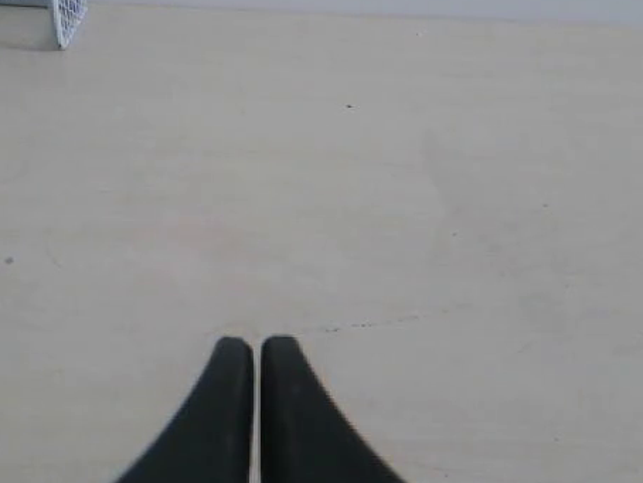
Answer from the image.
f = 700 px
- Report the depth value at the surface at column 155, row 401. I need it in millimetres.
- 312 mm.
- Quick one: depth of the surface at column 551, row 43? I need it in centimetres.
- 63.5 cm.
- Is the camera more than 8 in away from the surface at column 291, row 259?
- Yes.
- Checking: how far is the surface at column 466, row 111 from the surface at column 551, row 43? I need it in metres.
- 0.162 m.
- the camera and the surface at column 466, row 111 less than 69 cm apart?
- Yes.
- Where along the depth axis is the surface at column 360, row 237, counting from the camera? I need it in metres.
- 0.409 m.
